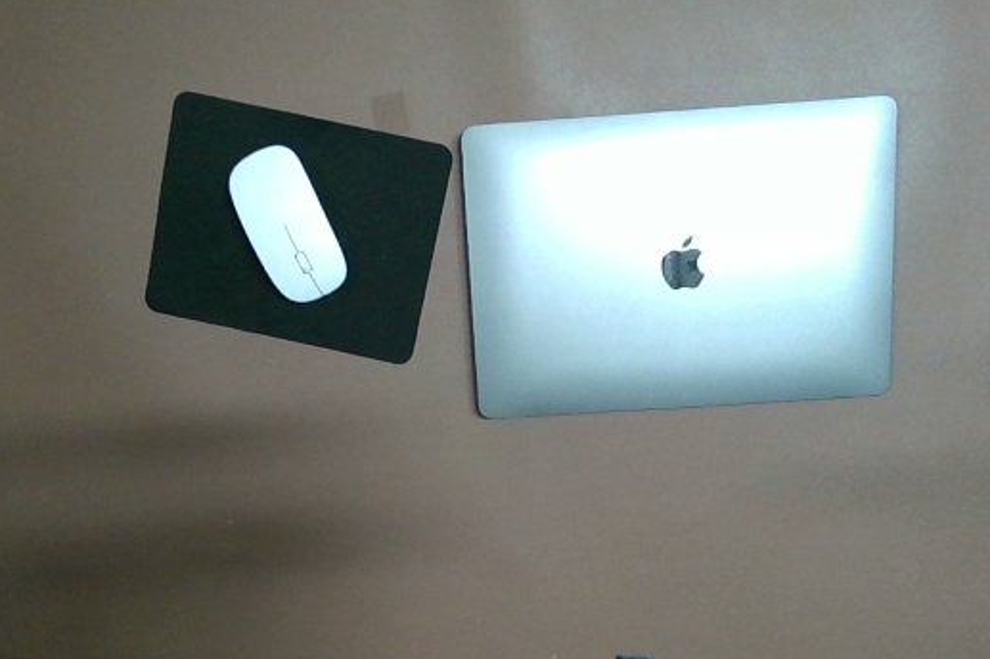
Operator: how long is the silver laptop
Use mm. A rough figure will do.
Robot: 300mm.
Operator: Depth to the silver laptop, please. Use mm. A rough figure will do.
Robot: 527mm.
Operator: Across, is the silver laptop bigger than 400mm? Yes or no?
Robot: No.
